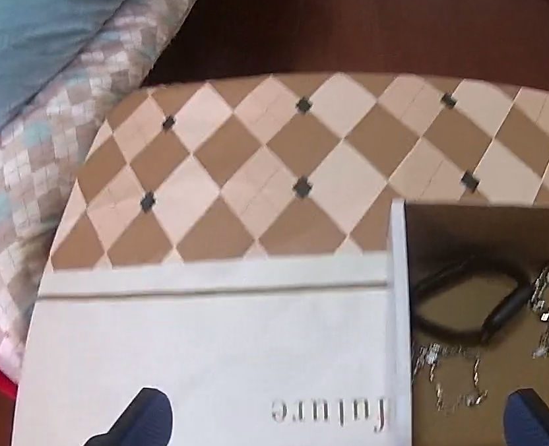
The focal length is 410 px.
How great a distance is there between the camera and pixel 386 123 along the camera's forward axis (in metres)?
0.306

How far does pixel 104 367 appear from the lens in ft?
0.812

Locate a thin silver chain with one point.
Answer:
[447, 372]

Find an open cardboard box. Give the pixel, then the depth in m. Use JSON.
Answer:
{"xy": [400, 328], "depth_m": 0.157}

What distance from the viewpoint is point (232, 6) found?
1300 mm

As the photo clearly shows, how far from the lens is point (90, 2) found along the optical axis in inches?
15.42

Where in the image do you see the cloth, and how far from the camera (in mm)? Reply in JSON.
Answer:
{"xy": [212, 365], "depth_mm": 236}

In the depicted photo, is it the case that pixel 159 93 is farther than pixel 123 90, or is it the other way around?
pixel 123 90

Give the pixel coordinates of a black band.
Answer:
(466, 303)

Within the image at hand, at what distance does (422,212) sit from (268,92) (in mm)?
207

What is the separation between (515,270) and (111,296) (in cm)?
26.8

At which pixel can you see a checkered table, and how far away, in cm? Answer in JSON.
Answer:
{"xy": [305, 142], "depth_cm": 31.0}

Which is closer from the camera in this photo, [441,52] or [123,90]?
[123,90]

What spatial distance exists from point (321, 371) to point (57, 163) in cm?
32.9

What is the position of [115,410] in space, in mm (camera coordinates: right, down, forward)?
(-109, 118, 232)

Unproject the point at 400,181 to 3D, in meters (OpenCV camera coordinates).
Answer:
(0.089, -0.030, 0.277)

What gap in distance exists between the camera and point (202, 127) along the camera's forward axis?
0.339 m

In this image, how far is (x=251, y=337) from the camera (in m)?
0.241

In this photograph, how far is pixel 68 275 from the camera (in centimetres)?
29.1

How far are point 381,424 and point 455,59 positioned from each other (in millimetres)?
1080

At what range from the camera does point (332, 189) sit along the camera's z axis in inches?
11.16

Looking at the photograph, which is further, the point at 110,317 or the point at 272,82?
the point at 272,82
